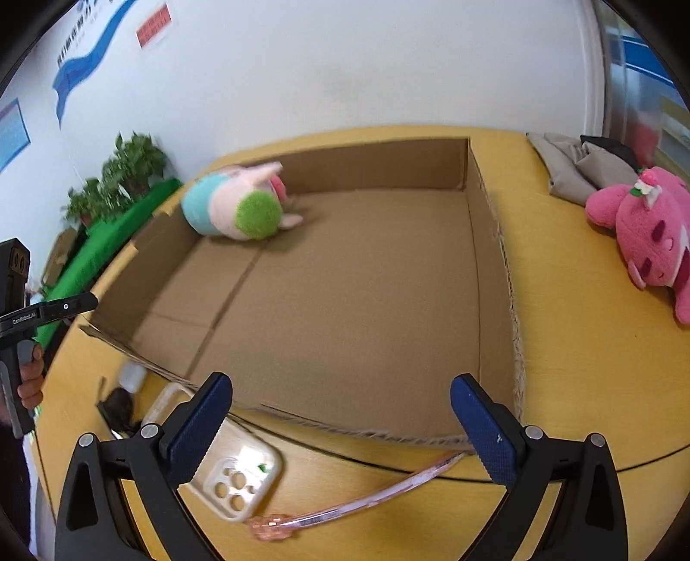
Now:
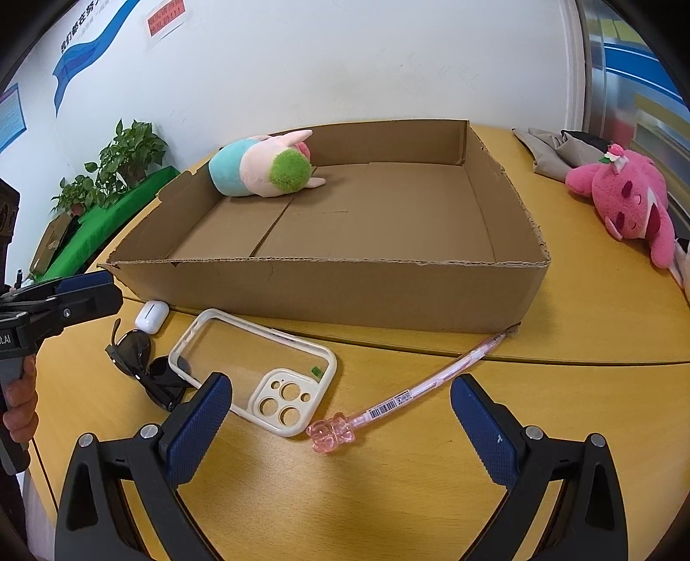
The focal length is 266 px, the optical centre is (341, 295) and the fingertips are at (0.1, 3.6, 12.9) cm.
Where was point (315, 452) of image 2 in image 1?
[255, 540]
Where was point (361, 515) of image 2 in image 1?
out of view
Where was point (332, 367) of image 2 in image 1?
[276, 466]
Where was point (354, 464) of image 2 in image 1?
[290, 553]
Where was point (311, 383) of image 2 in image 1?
[256, 477]
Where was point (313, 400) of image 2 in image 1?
[257, 494]
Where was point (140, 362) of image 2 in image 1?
[123, 420]
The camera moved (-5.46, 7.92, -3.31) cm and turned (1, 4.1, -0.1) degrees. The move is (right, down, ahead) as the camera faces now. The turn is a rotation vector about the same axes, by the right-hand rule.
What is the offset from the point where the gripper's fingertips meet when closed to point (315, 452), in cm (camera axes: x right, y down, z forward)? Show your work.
Same point in image 1: (255, 540)
Lens distortion: too large to triangulate
Depth by eye ≈ 15.4 cm
Right of the camera ≈ -1.7 cm
Down from the camera ≈ 10.4 cm
From the fingertips = (right, down, depth) − fingertips = (-1.7, 10.4, 15.4) − (0.1, 3.6, 12.9) = (-1.8, 6.8, 2.5) cm
If I closed now, would that point be between the fingertips? no
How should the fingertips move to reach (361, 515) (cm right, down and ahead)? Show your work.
Same point in image 1: out of view, so can't triangulate
Depth by eye ≈ 12.2 cm
Right of the camera ≈ 1.2 cm
Down from the camera ≈ 13.5 cm
From the fingertips = (right, down, depth) − fingertips = (1.2, 13.5, 12.2) − (0.1, 3.6, 12.9) = (1.1, 9.9, -0.7) cm
If I closed now, would that point be between the fingertips? no
